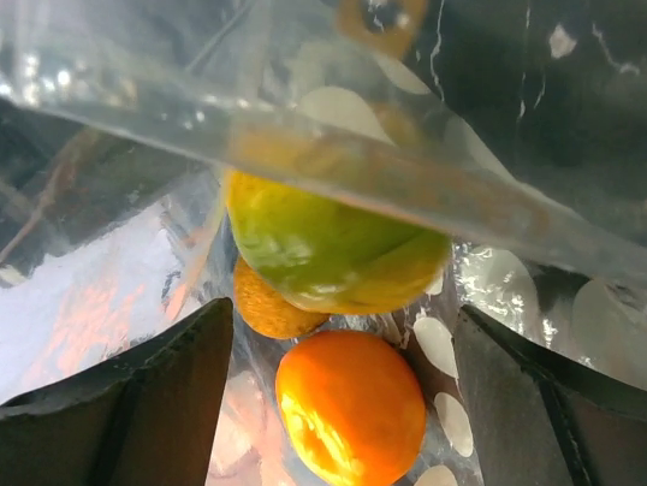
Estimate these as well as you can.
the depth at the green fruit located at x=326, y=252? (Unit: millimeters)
The green fruit located at x=326, y=252 sits about 124 millimeters away.
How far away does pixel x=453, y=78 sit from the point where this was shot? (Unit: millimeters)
About 130 millimeters from the camera.
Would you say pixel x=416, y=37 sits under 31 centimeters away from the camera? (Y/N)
Y
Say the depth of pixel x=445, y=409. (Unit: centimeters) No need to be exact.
I'd say 22 centimeters.
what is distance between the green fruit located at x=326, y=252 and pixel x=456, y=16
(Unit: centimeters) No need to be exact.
~7 centimeters
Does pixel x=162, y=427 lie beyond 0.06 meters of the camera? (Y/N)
Y
